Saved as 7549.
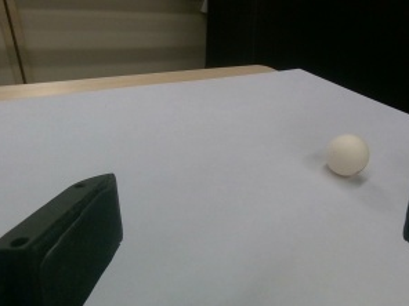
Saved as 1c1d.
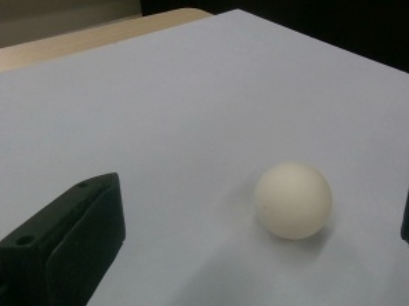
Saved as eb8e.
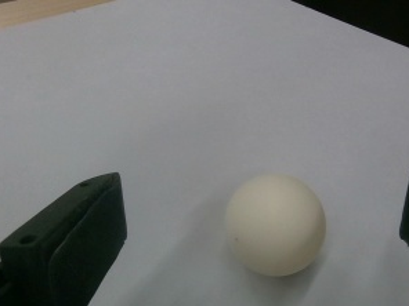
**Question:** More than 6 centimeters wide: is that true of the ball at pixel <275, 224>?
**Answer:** No.

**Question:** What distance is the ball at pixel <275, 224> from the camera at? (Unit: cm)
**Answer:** 10.5 centimeters.

